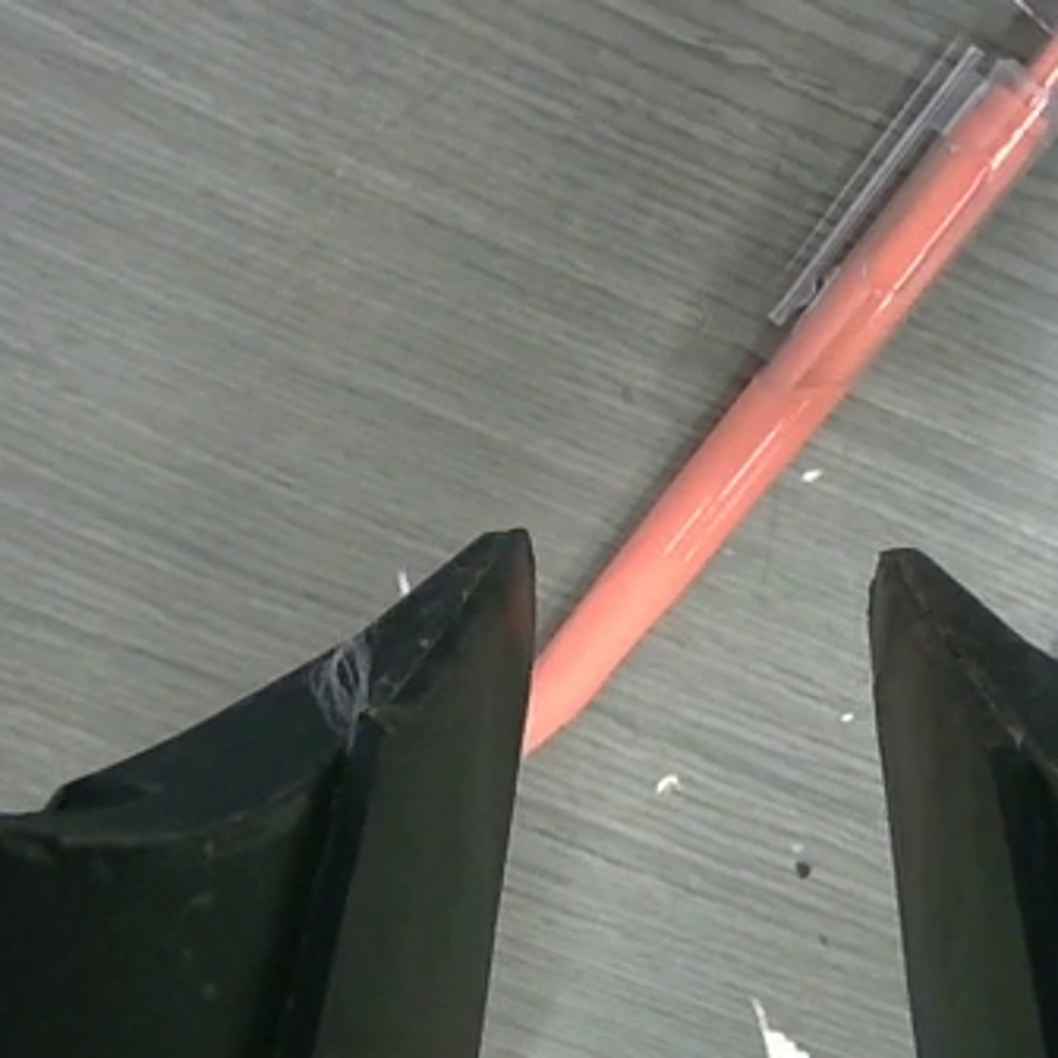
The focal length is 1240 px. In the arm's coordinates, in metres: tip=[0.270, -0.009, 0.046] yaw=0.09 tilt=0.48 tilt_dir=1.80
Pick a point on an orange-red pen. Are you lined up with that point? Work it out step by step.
Orange-red pen: pixel (1015, 108)
Going straight down, the gripper lands at: (705, 448)
Error right in the image: about 0.039 m
Error up in the image: about 0.050 m
Image right, in the arm's axes = (cos(yaw), sin(yaw)) = (cos(0.09), sin(0.09)) = (0.996, 0.090)
Image up, in the arm's axes = (-sin(yaw), cos(yaw)) = (-0.090, 0.996)
Move = error right * image right + error up * image up = 0.039 * (0.996, 0.090) + 0.050 * (-0.090, 0.996) = (0.034, 0.053) m
New position = tip + move = (0.270, -0.009) + (0.034, 0.053) = (0.304, 0.044) m
Length of the move = sqrt(0.034^2 + 0.053^2) = 0.063 m
Lined up (within 0.02 m)? 0.063 >= 0.02, so no
